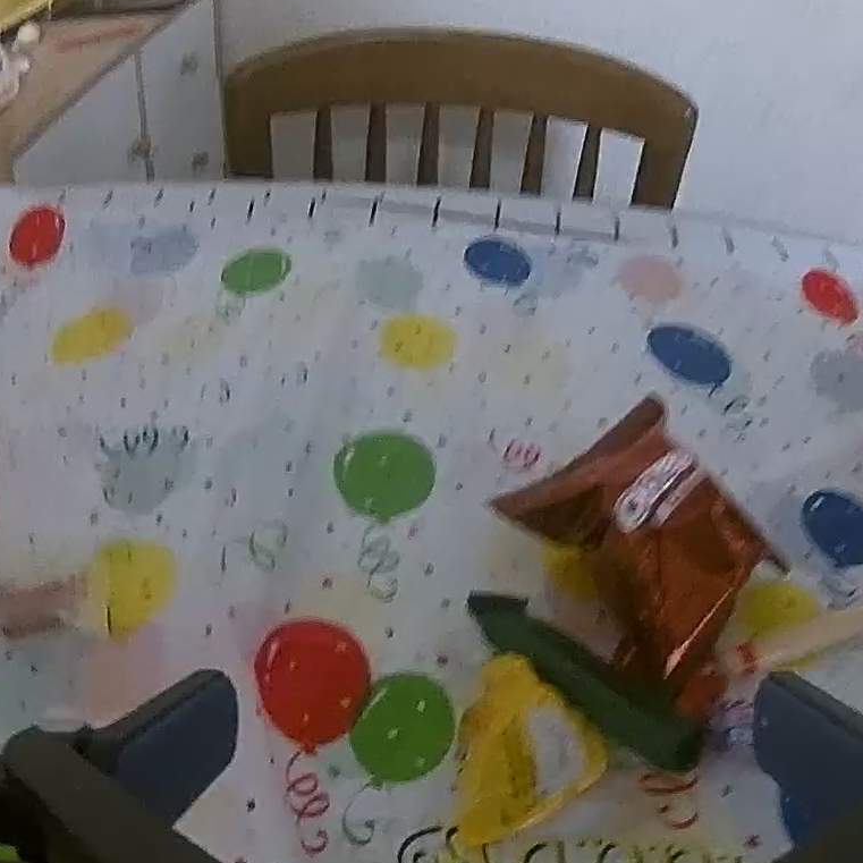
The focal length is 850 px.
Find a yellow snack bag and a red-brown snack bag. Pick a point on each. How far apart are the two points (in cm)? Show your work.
Yellow snack bag: pixel (533, 751), depth ≈ 22.8 cm
Red-brown snack bag: pixel (673, 551), depth ≈ 28.0 cm
Difference across the image ≈ 7.1 cm
Depth difference = 28.0 - 22.8 = 5.2 cm
Straight-line distance = √(difference across the image² + depth difference²) = √(7.1² + 5.2²) = 8.8 cm
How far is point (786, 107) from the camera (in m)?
1.06
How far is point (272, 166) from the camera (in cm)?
74.2
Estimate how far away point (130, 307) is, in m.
0.41
